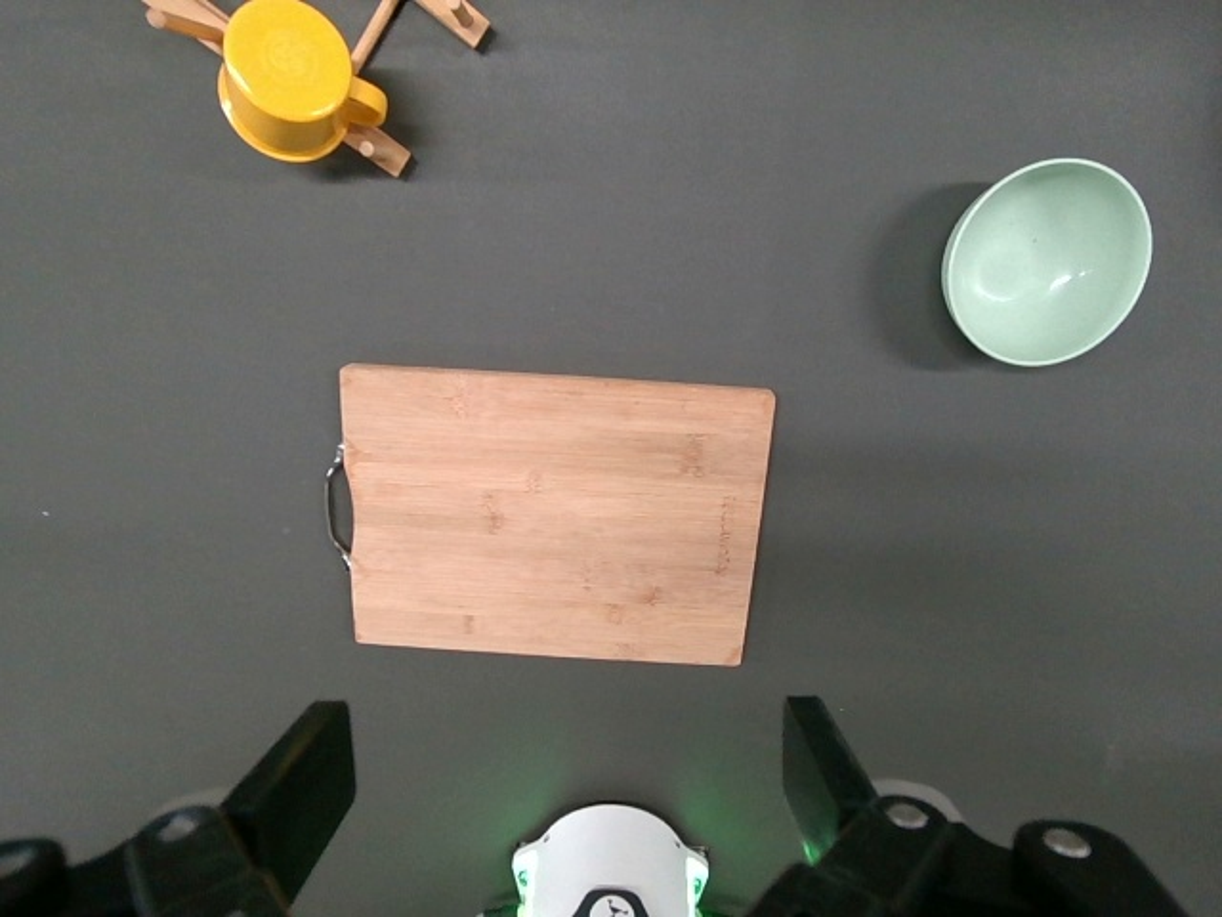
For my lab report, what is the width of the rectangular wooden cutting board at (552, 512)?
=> The width of the rectangular wooden cutting board at (552, 512) is 0.328 metres.
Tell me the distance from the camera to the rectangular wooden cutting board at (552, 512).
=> The distance between the lens and the rectangular wooden cutting board at (552, 512) is 0.594 metres.
